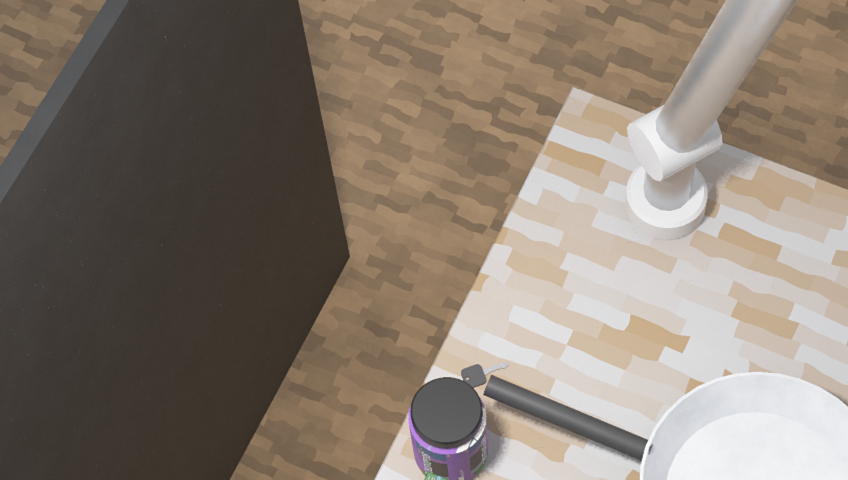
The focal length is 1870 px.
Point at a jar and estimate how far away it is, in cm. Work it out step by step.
Pixel: (448, 429)
Edge pixels: (409, 428), (486, 428)
Size in pixels = 486 − 409 = 77 px
Actual size ≈ 7.4 cm
Distance = focal length × actual size ÷ size in pixels = 1870 × 7.4 ÷ 77 = 179.7 cm
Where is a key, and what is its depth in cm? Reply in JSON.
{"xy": [479, 373], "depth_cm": 192.1}
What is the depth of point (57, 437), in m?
2.023
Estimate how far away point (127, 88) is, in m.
1.853
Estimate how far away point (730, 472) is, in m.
1.859
